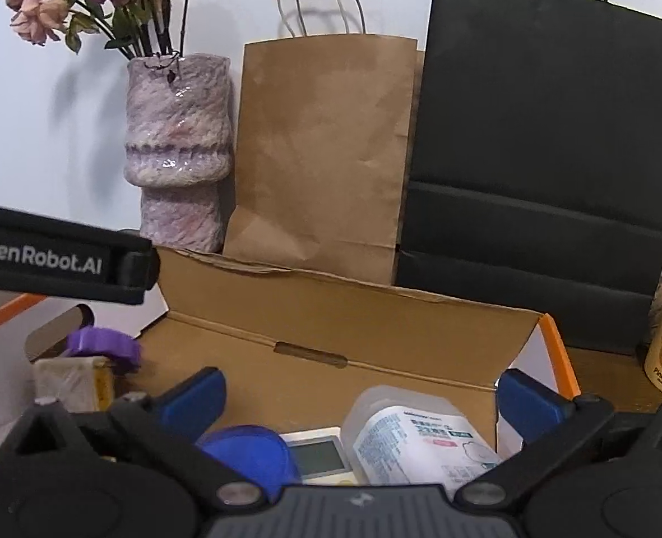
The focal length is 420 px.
- What's the z-distance of the surface at x=640, y=247 from the camera? Measure in centimeters.
- 30.1 cm
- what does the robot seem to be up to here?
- probably picking or placing items in a box
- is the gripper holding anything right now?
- nothing, it looks open and empty
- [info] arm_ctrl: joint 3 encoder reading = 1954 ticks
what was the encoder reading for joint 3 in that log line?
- the joint 3 encoder read 1954 ticks.
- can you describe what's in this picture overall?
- a robot gripper is facing an open cardboard box with a few items in it, including a clear container with a white label, something round and blue, and a small device with a screen. behind the box there's a brown paper bag, a big black bag or panel, and a textured pinkish vase with flowers against a pale wall.
